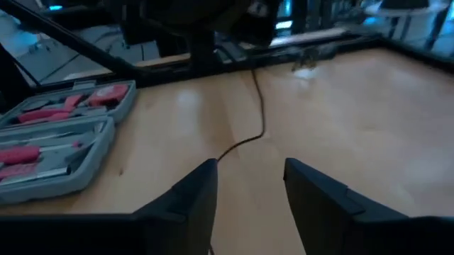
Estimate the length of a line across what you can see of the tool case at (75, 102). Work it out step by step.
Actual size ~ 20.4 cm
Edge pixels: (17, 106), (133, 100)
Apparent size = sqrt((133 - 17)**2 + (106 - 100)**2) = 116 px
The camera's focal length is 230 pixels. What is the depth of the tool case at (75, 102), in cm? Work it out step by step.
Distance from the camera = focal length * actual size / apparent size = 230 * 20.4 / 116 = 40.4 cm
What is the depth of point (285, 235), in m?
0.177
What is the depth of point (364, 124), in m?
0.278
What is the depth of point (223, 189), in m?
0.222
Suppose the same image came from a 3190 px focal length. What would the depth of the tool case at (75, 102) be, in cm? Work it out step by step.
Distance from the camera = focal length * actual size / apparent size = 3190 * 20.4 / 116 = 561.0 cm
